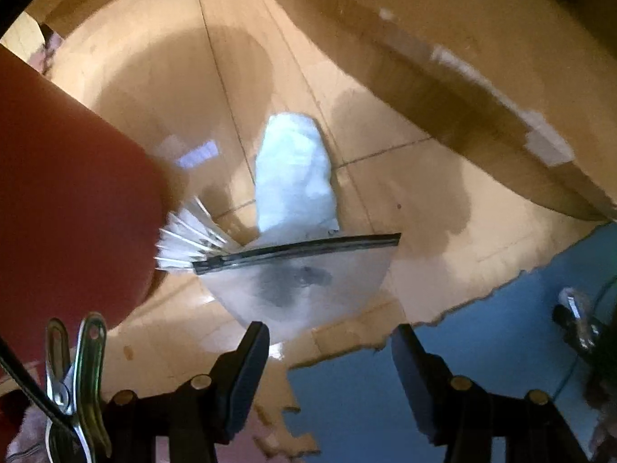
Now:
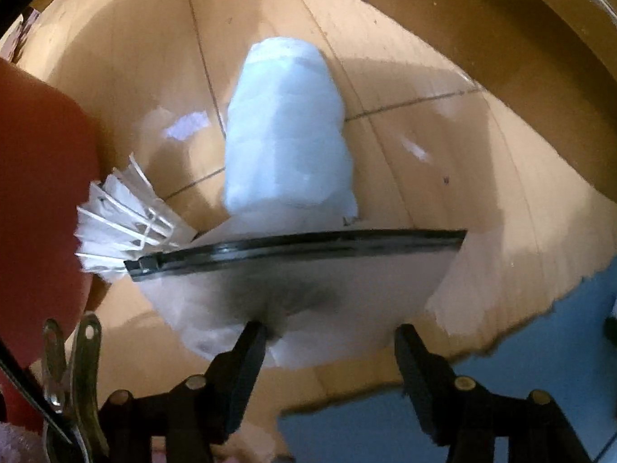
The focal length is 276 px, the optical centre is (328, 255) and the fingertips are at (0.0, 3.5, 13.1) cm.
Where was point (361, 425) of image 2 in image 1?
[347, 376]
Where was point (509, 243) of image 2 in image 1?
[448, 247]
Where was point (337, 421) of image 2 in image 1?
[330, 373]
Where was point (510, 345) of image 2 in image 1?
[454, 319]
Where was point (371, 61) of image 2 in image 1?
[350, 123]
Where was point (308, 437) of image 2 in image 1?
[308, 387]
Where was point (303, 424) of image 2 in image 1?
[306, 376]
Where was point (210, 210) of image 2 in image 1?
[246, 228]
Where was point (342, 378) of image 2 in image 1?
[332, 341]
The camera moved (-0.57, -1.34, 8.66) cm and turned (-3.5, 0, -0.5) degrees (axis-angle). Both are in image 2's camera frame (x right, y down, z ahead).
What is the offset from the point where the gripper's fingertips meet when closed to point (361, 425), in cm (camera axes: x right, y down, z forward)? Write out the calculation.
Same point in image 1: (347, 376)
Lens distortion: too large to triangulate
Estimated depth ≈ 15.1 cm
Right of the camera ≈ 2.1 cm
Down from the camera ≈ 10.9 cm
Offset = (right, down, depth) - fingertips = (2.1, 10.9, 15.1) - (0.0, 3.5, 13.1) = (2.1, 7.4, 2.0) cm
Between the fingers? no
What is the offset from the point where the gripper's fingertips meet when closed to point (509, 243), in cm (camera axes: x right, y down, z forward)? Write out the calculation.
Same point in image 1: (448, 247)
Lens distortion: too large to triangulate
Estimated depth ≈ 15.1 cm
Right of the camera ≈ 11.8 cm
Down from the camera ≈ -0.7 cm
Offset = (right, down, depth) - fingertips = (11.8, -0.7, 15.1) - (0.0, 3.5, 13.1) = (11.8, -4.2, 2.0) cm
Between the fingers? no
